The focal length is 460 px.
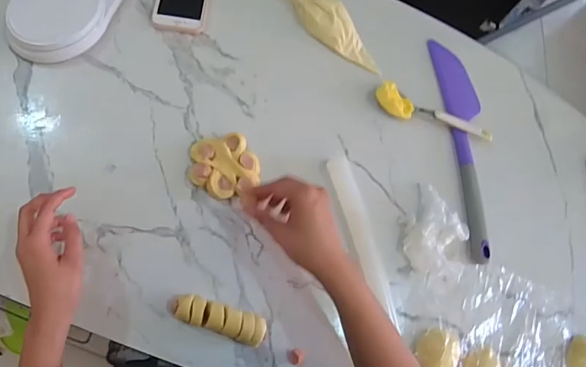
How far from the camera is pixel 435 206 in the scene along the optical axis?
572 mm

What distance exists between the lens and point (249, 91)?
0.580m

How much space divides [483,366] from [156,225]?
446 millimetres

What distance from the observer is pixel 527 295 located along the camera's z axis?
605 mm

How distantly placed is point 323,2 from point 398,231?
314mm

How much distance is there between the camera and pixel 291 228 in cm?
44.7

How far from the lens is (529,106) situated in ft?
2.341

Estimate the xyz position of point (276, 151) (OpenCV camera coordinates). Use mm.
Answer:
(-19, -38, 565)

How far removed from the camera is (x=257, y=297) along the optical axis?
0.511 metres

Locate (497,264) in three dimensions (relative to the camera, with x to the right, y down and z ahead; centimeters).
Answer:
(29.9, 10.0, 60.7)

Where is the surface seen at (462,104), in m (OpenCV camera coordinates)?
(0.259, -0.120, 0.653)

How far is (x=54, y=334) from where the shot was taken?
0.360 metres

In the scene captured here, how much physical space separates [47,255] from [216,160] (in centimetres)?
22.2

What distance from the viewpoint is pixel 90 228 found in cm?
48.8

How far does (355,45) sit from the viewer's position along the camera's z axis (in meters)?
0.633

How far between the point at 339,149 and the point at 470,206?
0.199m
